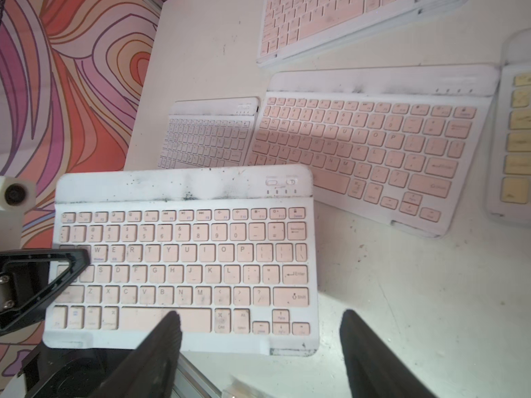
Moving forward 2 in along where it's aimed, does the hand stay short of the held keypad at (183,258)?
Yes.
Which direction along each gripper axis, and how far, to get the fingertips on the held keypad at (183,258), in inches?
2.7 in to the left, 2.0 in down, 3.7 in forward.
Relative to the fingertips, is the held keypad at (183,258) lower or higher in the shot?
Higher.
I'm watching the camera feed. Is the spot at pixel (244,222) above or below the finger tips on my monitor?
Above.
